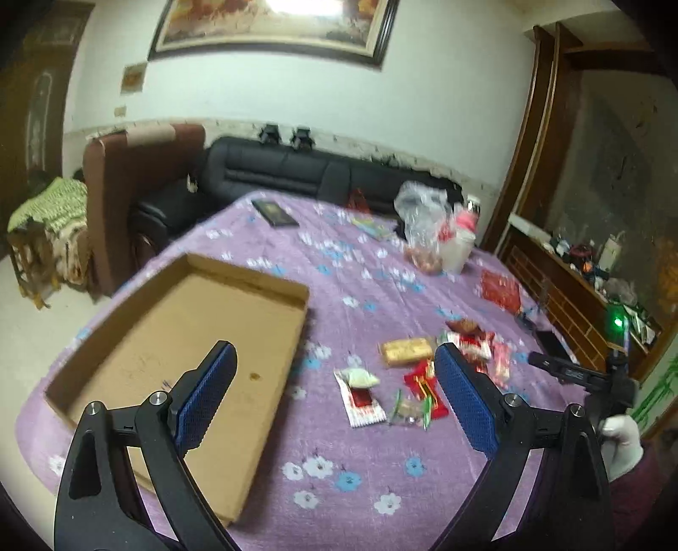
distance from camera to the shallow cardboard box at pixel column 178, row 339: 259 millimetres
point-to-point distance the spot at pixel column 318, row 282–the purple flowered desk at pixel column 352, row 458: 295 millimetres
camera depth of the snacks at pixel column 424, row 373: 303 millimetres
